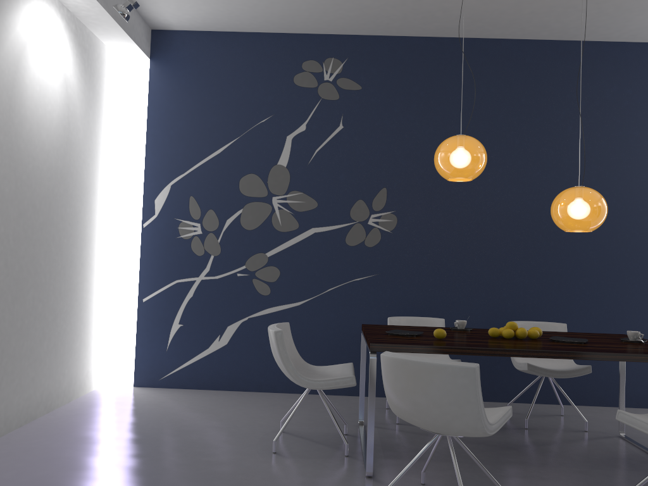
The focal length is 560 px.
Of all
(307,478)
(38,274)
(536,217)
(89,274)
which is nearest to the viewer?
(307,478)

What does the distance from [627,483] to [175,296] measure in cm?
396

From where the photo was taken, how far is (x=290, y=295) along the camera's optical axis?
17.7ft

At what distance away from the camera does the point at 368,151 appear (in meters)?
5.44

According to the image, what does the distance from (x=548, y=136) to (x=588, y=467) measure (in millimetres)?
3101

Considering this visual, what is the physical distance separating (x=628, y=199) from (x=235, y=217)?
3.77 m

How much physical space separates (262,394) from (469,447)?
210 cm

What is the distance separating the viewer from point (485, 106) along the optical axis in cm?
543

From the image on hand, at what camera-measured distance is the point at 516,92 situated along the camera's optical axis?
5.43 meters

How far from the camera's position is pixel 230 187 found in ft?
17.9

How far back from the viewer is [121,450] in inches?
142

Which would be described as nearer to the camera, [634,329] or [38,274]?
[38,274]

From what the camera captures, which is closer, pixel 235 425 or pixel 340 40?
pixel 235 425

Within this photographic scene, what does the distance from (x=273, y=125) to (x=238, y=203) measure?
83 cm

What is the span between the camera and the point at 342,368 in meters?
4.06

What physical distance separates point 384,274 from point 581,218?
6.81 feet

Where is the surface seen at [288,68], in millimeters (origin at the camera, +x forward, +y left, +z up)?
(5495, 344, 1713)

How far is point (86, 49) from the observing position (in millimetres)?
4817

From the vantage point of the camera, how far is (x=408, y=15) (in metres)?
5.03

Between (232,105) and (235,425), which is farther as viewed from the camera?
(232,105)

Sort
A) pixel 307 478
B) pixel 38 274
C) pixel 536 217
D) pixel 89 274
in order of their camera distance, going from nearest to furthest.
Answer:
pixel 307 478 < pixel 38 274 < pixel 89 274 < pixel 536 217

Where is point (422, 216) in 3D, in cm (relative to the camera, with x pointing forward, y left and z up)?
(540, -95, 25)

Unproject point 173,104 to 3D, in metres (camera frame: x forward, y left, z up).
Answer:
(5.51, 1.48, 1.36)
